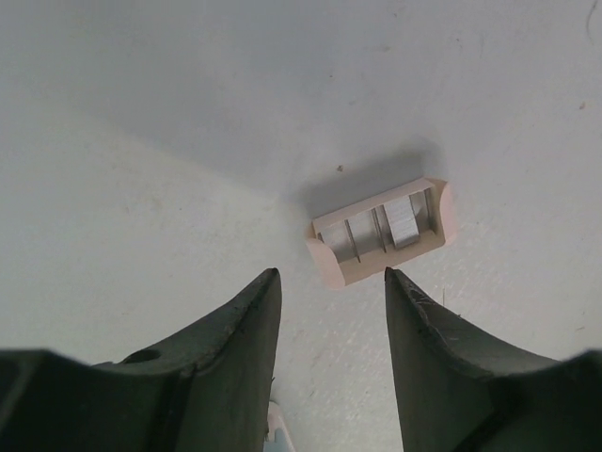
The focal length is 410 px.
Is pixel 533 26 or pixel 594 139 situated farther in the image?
pixel 594 139

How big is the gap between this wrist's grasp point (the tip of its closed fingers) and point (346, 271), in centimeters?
3.6

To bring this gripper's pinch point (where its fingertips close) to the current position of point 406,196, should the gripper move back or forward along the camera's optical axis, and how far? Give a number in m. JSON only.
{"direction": "forward", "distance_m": 0.023}

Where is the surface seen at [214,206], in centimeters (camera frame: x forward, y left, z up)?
(16.7, 3.4, 0.8)

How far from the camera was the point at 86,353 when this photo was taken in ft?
0.626

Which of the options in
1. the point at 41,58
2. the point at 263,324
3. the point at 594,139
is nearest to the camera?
the point at 263,324

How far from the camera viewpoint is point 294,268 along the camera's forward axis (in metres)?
0.188

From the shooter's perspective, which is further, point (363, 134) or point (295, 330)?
point (295, 330)

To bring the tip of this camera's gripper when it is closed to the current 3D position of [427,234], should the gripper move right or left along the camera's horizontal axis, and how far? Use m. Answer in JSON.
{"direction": "right", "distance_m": 0.048}

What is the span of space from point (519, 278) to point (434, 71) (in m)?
0.129

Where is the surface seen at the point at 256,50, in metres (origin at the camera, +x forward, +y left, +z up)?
(0.143, 0.015, 0.061)

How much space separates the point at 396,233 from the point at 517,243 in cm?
7.4

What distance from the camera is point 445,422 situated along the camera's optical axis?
0.063 m

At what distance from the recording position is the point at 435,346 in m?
0.075

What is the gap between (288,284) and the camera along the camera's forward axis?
0.191m

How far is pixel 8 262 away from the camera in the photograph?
0.165m

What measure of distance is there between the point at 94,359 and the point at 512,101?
0.219m

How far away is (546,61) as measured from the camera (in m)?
0.160

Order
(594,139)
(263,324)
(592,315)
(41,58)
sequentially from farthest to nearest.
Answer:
(592,315) → (594,139) → (41,58) → (263,324)

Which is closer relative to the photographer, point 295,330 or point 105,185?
point 105,185

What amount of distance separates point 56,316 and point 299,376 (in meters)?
0.119

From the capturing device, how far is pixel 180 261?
0.579ft

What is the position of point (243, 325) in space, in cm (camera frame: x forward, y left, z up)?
(9.1, 1.3, -2.2)

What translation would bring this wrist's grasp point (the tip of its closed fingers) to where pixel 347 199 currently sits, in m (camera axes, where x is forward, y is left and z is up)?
(0.026, -0.009, 0.030)

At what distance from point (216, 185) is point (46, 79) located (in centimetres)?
6.4

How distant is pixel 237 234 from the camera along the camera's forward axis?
0.175 meters

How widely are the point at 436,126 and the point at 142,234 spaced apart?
0.129m
